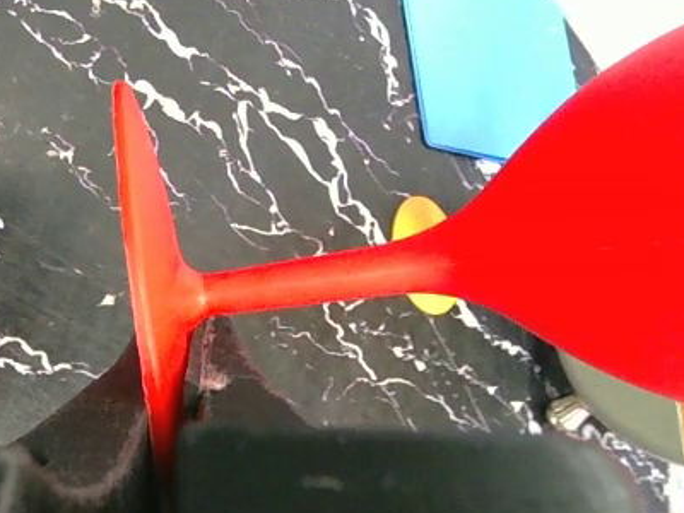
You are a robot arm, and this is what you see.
closer one (the spot at (481, 101), the spot at (142, 52))	spot at (142, 52)
measured depth of the spot at (411, 40) (centimetres)	51.2
estimated depth of the spot at (375, 488) (centimetres)	3.3
distance camera to the spot at (294, 123) (centimetres)	40.1
the spot at (483, 224) z distance from camera (centimetres)	12.8
